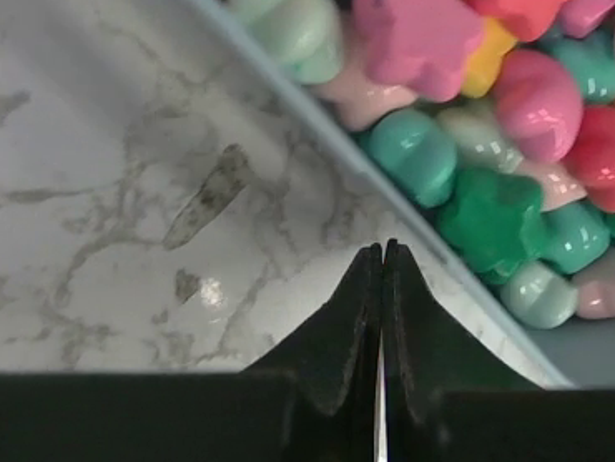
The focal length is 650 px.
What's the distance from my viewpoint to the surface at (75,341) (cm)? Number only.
14.9
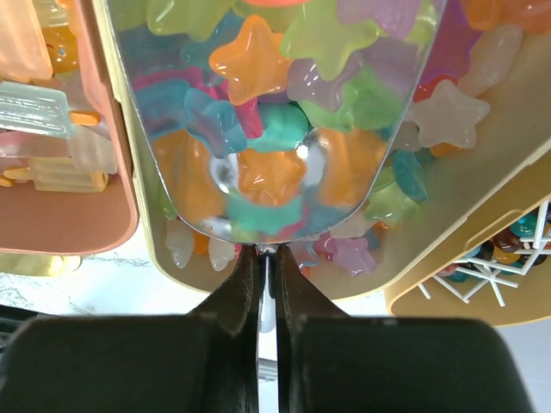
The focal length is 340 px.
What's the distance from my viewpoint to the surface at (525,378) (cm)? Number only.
31.8
